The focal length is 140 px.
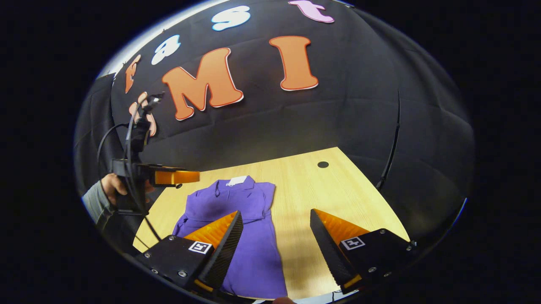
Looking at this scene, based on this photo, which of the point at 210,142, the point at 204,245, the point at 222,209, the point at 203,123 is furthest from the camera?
the point at 210,142

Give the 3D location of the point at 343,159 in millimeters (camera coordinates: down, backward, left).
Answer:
(23, -613, -361)

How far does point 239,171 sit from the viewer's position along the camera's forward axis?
0.728 m

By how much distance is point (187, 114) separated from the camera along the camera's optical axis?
20.80 inches

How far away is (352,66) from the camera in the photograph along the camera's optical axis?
394mm

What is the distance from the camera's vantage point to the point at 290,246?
28.7 centimetres

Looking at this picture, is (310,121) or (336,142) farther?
(336,142)

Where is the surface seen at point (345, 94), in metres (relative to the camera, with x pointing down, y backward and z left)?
(-0.323, -0.499, -0.346)

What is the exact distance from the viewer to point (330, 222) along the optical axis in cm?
10.6

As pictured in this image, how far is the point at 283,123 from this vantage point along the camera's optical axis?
0.607 meters

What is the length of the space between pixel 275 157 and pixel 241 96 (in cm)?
41.0

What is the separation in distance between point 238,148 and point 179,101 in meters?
0.414

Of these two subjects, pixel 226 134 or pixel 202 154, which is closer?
pixel 226 134

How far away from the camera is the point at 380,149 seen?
0.597m

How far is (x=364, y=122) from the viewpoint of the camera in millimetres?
559

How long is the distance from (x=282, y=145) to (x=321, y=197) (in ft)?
1.192

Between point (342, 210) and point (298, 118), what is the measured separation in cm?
46.8

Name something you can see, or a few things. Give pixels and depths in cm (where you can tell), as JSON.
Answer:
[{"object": "shirt", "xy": [245, 228]}, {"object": "table", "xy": [338, 194], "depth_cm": 42.4}]
